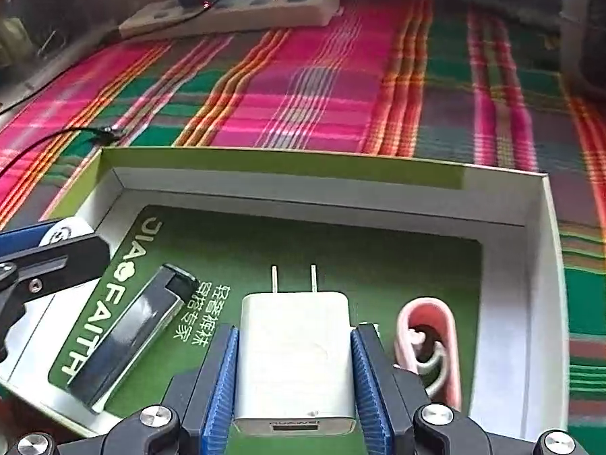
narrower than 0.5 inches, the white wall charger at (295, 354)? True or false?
false
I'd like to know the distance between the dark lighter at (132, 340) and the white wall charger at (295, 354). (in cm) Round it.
9 centimeters
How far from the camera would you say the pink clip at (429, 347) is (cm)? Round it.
14 centimeters
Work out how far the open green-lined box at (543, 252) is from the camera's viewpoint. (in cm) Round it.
15 centimeters
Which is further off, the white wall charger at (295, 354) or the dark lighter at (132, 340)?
the dark lighter
